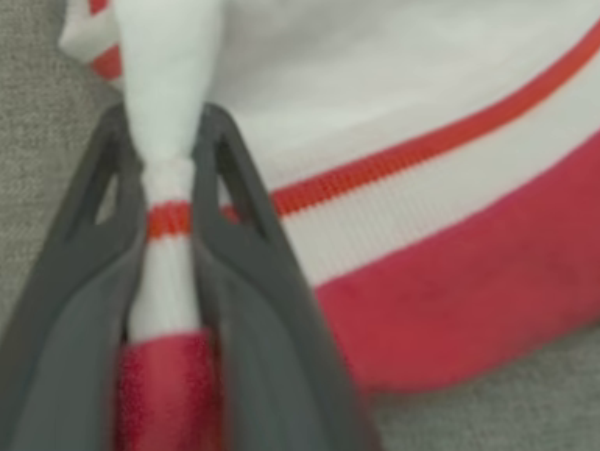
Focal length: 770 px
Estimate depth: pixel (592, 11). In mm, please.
158 millimeters
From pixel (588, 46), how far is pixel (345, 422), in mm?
113 millimeters
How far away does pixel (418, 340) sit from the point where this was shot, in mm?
128 millimeters
